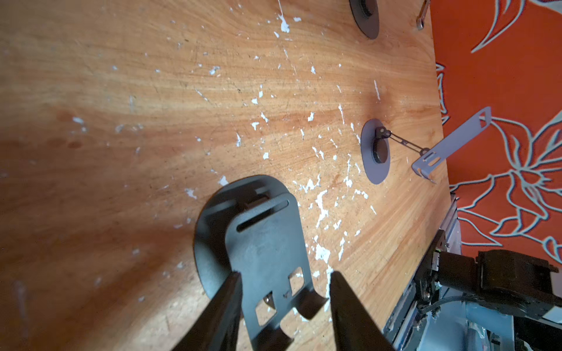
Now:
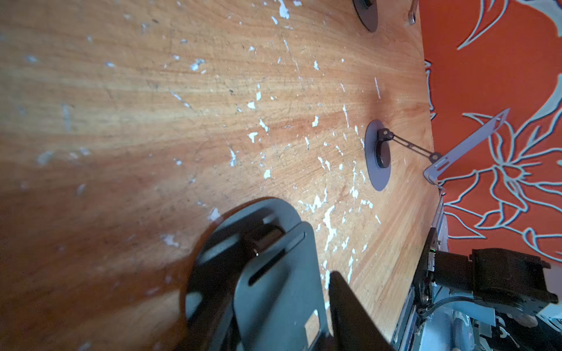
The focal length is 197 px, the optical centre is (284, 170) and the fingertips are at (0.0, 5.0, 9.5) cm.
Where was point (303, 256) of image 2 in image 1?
[287, 219]
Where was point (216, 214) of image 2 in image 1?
[224, 181]
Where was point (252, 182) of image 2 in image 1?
[253, 160]
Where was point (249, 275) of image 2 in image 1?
[237, 223]
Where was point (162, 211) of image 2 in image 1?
[186, 172]
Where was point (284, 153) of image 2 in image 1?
[281, 140]
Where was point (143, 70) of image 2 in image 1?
[177, 74]
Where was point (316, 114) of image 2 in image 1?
[312, 111]
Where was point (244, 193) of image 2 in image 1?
[246, 168]
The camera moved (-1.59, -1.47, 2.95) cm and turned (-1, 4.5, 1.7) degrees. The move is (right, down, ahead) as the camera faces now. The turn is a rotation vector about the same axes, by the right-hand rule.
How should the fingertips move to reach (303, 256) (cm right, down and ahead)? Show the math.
Match in image 1: (287, 219)
Lens distortion: small
Corrected for the turn = (287, 219) rotated by (1, -4.5, -1.7) degrees = (273, 216)
Disparity in y = 216 - 256 = -40 px
Pixels from centre = 216 - 170 = 46 px
Depth = (focal length * move down - pixels from centre * move ahead) / disparity = (197 * (-1.47) - 46 * 2.95) / (-40) = (-289.59 - 135.7) / (-40) = -425.29 / (-40) = 10.6 cm
Right of the camera: about 1.0 cm
Down from the camera: about 4.4 cm
Offset = (right, down, depth) - fingertips = (1.0, 4.4, 10.6) - (0.0, 5.0, 9.5) = (1.0, -0.6, 1.1) cm
Between the fingers? maybe
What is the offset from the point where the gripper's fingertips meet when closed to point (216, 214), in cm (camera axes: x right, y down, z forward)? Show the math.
Match in image 1: (224, 181)
Lens distortion: small
Corrected for the turn = (224, 181) rotated by (1, -4.5, -1.7) degrees = (207, 180)
Disparity in y = 180 - 214 = -34 px
Pixels from centre = 180 - 170 = 10 px
Depth = (focal length * move down - pixels from centre * move ahead) / disparity = (197 * (-1.47) - 10 * 2.95) / (-34) = (-289.59 - 29.5) / (-34) = -319.09 / (-34) = 9.4 cm
Right of the camera = (x - centre x) * depth / focal length = (216 - 284) * 9.4 / 197 = -3.2 cm
Down from the camera = (y - centre y) * depth / focal length = (214 - 170) * 9.4 / 197 = 2.1 cm
Offset = (right, down, depth) - fingertips = (-3.2, 2.1, 9.4) - (0.0, 5.0, 9.5) = (-3.2, -2.9, -0.1) cm
Between the fingers? no
